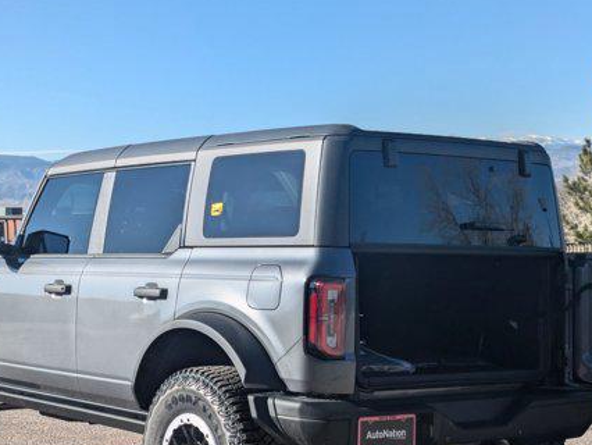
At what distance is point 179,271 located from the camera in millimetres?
5549

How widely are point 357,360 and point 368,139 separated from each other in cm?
103

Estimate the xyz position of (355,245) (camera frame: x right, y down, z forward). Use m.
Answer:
(0.26, 0.10, 4.98)

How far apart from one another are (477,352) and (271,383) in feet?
4.69

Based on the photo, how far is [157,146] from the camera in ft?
20.1

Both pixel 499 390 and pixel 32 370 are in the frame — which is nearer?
pixel 499 390

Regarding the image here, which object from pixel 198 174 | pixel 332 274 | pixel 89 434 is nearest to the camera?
pixel 332 274

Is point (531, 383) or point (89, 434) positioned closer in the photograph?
point (531, 383)

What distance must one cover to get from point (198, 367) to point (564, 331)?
1.85 meters

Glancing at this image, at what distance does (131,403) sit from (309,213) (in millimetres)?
1614

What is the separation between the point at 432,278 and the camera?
5.75 meters

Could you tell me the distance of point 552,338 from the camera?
5.65m

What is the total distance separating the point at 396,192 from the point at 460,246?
0.46m

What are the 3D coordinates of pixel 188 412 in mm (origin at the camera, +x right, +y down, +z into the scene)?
(-508, 895, 5241)

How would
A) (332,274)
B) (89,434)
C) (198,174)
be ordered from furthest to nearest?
1. (89,434)
2. (198,174)
3. (332,274)

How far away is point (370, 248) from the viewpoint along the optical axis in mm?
5036

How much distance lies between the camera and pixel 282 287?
4.88m

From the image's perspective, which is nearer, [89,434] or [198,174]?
[198,174]

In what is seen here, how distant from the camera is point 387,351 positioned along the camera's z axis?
5.75m

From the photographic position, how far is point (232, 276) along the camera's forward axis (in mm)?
5204

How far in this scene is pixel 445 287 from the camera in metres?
5.77

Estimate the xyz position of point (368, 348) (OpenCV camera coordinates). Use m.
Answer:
(0.37, 0.63, 5.64)

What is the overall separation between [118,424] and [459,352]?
1862 mm
